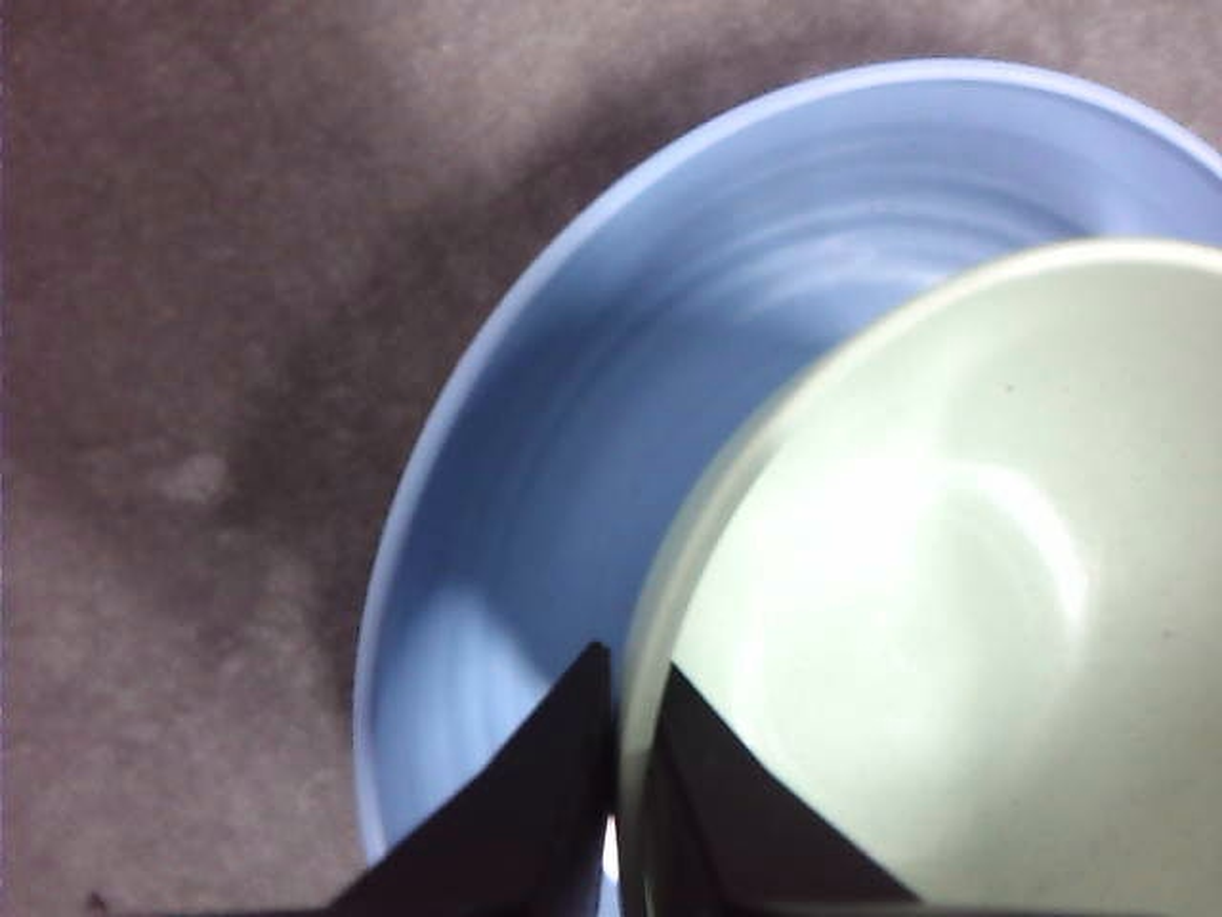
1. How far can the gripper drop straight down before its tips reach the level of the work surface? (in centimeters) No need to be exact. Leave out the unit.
3
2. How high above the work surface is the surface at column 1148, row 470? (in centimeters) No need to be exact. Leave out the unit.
3
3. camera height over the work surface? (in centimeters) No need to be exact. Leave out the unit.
15
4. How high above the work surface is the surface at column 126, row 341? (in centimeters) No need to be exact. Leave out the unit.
0
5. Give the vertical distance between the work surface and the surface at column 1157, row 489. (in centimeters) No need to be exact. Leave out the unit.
3
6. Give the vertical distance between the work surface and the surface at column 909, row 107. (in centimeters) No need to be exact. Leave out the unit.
2
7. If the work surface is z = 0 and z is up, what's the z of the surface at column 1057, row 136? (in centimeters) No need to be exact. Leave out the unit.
2
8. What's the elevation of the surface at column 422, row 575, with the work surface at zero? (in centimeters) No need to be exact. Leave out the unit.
2
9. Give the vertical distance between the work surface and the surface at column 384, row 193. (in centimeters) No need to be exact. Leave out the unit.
0
